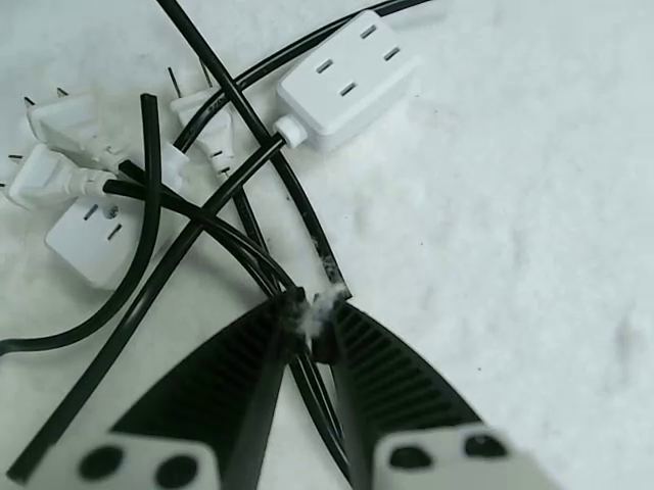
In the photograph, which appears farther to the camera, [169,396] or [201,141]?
[201,141]

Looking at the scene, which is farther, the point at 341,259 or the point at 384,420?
the point at 341,259

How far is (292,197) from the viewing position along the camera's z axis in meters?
0.181

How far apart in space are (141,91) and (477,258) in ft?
0.501

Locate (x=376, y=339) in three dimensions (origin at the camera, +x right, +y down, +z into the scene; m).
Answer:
(0.014, 0.025, 0.115)

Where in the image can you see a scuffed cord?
[325,267]

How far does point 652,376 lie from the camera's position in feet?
0.531

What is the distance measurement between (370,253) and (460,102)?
0.070 meters

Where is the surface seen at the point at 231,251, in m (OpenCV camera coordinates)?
(-0.033, 0.005, 0.168)

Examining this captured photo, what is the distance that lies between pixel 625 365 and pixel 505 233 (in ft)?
0.201

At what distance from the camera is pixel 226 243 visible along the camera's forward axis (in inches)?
6.58

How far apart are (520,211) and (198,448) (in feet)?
0.478

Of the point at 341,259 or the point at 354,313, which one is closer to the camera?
the point at 354,313

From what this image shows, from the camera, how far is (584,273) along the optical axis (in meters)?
0.170

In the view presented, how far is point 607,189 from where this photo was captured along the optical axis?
17.4cm

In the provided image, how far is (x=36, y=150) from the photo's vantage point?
16.5 cm

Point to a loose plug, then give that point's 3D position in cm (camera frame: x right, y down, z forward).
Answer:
(60, 127), at (-9.4, -4.0, 16.9)

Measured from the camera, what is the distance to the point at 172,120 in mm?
192

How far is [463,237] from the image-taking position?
0.176 metres
